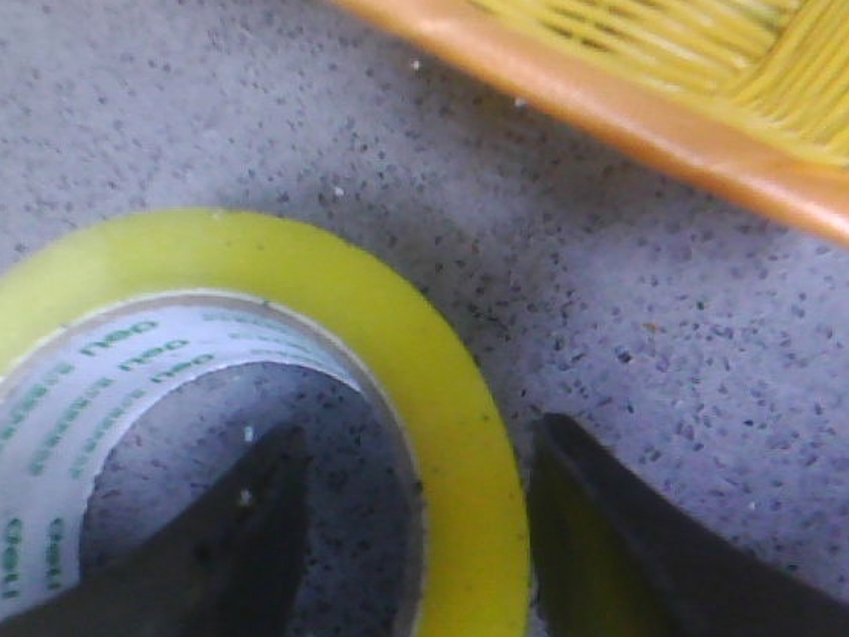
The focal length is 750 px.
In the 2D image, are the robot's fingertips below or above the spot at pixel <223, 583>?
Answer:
above
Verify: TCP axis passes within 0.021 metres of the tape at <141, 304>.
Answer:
no
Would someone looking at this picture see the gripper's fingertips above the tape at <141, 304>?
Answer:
no
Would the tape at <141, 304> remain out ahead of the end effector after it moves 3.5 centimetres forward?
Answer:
no
